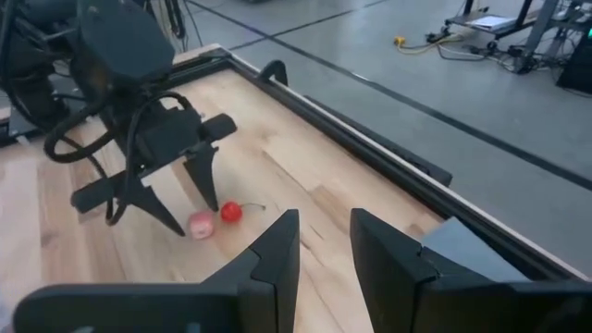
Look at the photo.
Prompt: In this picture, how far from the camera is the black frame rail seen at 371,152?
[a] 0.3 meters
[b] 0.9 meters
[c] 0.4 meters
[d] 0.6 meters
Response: [c] 0.4 meters

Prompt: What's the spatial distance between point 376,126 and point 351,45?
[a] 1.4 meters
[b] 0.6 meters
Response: [a] 1.4 meters

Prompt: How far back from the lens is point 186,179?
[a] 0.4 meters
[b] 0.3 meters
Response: [a] 0.4 meters

